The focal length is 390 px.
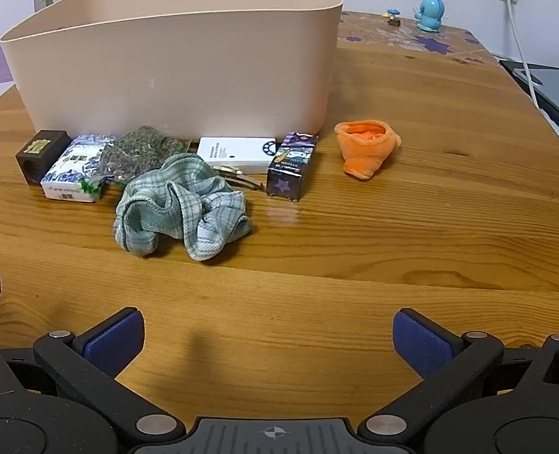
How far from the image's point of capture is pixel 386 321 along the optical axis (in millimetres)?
207

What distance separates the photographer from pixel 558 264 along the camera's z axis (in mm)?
234

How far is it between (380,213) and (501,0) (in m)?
0.65

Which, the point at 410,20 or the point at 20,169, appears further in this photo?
the point at 410,20

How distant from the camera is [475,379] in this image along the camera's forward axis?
7.1 cm

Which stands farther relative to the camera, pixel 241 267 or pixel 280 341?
pixel 241 267

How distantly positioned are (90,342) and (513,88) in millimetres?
563

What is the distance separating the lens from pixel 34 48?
0.24m

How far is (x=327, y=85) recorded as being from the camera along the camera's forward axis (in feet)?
0.96

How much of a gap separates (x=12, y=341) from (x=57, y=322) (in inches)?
1.36

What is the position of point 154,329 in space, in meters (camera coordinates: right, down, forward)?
(-0.069, 0.056, 0.202)

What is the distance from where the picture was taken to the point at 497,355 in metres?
0.08

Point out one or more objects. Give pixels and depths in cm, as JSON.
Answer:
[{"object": "beige plastic bin", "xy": [178, 64], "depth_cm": 25.6}, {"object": "dark starred box", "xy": [292, 166], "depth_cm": 26.5}, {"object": "blue-and-white packet", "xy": [76, 174], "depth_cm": 26.2}, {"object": "crumpled green checked cloth", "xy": [183, 210], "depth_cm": 21.7}, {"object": "white box", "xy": [238, 154], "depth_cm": 28.9}, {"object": "wooden table", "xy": [381, 252], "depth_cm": 24.2}]

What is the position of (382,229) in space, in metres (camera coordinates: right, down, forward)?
(0.070, 0.001, 0.257)

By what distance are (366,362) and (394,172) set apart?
165 millimetres

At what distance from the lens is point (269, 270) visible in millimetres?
232

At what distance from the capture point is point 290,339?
200mm

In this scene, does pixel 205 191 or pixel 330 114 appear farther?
pixel 330 114
